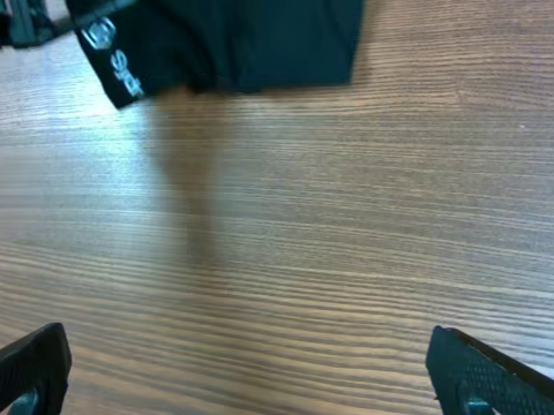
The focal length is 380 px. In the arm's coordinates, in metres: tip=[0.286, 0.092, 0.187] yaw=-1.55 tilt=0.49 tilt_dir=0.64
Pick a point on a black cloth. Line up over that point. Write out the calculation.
Black cloth: at (226, 45)
Spot straight below the gripper: (335, 243)
Error right in the image ≈ -0.084 m
Error up in the image ≈ 0.153 m
Image right, in the arm's axes = (cos(yaw), sin(yaw)) = (cos(-1.55), sin(-1.55)) = (0.021, -1.000)
Image up, in the arm's axes = (-sin(yaw), cos(yaw)) = (1.000, 0.021)
Move = error right × image right + error up × image up = -0.084 × (0.021, -1.000) + 0.153 × (1.000, 0.021) = (0.151, 0.087) m
Target = tip + move = (0.286, 0.092) + (0.151, 0.087) = (0.437, 0.179) m
Length of the move = √(0.151² + 0.087²) = 0.174 m
Lined up before moving (within 0.02 m)? 0.174 ≥ 0.02, so no
